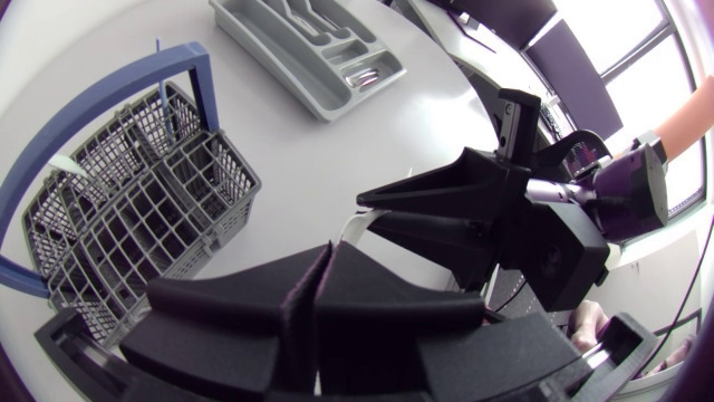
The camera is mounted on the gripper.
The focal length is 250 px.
the point at (176, 206) range from camera (centimeters) ... 15.4
the point at (418, 248) range from camera (centimeters) ... 13.6
the point at (275, 231) range from camera (centimeters) ... 29.9
the point at (233, 24) range from camera (centimeters) ... 34.2
